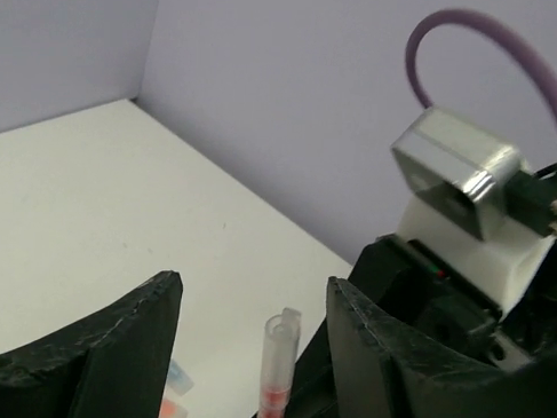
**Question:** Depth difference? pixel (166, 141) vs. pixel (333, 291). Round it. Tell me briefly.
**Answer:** About 0.75 meters further away.

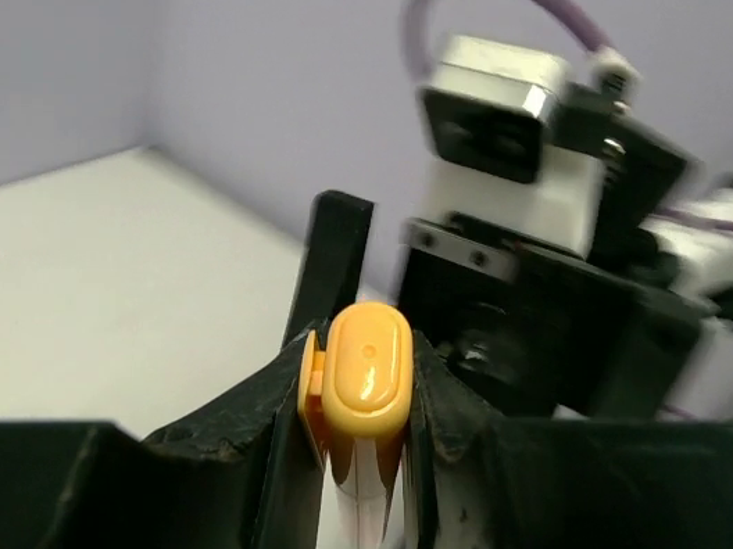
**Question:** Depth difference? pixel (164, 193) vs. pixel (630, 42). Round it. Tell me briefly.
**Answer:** About 0.27 meters further away.

